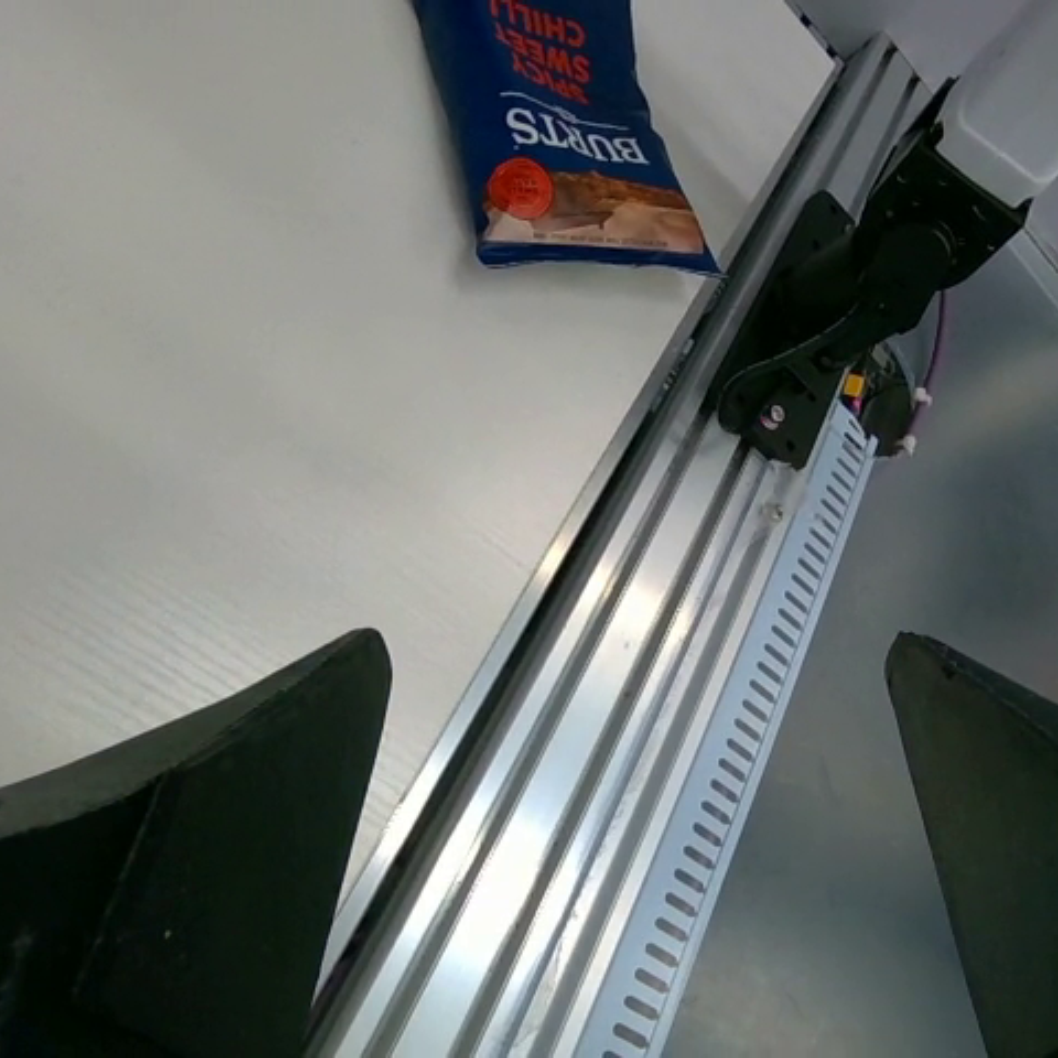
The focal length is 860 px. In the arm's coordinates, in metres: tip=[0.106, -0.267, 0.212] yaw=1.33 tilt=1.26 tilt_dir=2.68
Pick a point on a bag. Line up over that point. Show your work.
Bag: at (569, 177)
Going straight down, the gripper lands at: (316, 737)
Offset right in the picture ≈ 0.070 m
Offset up in the picture ≈ 0.257 m
Picture right, in the arm's axes = (cos(yaw), sin(yaw)) = (cos(1.33), sin(1.33)) = (0.238, 0.971)
Picture up, in the arm's axes = (-sin(yaw), cos(yaw)) = (-0.971, 0.238)
Move = offset right × picture right + offset up × picture up = 0.070 × (0.238, 0.971) + 0.257 × (-0.971, 0.238) = (-0.233, 0.129) m
Target = tip + move = (0.106, -0.267) + (-0.233, 0.129) = (-0.127, -0.138) m
Distance to move = √((-0.233)² + 0.129²) = 0.266 m
Lined up to begin with (within 0.02 m)? 0.266 ≥ 0.02, so no
